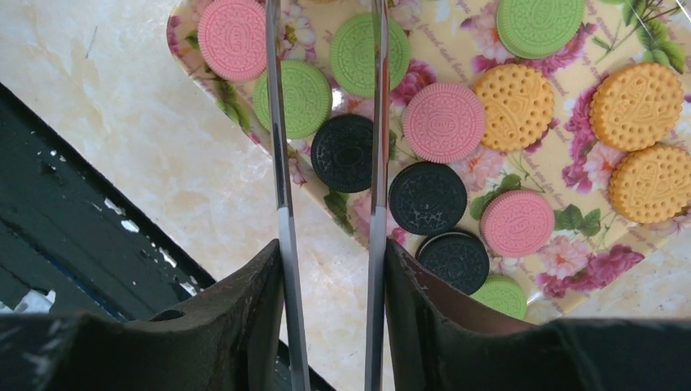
To end up at the floral tray at (634, 30), should the pink cookie at (445, 110) be nudged left or right? -> right
Taking the orange cookie at (636, 102) as the fixed target, in which direction, right or left, must the pink cookie at (445, 110) travel within the frame? -> right
The floral tray at (634, 30) won't move. To reach it, does the orange cookie at (636, 102) go up or down in the image? -> up
Assuming the pink cookie at (445, 110) stays put, should the floral tray at (634, 30) be carried down or up in the picture to reach it? -> down
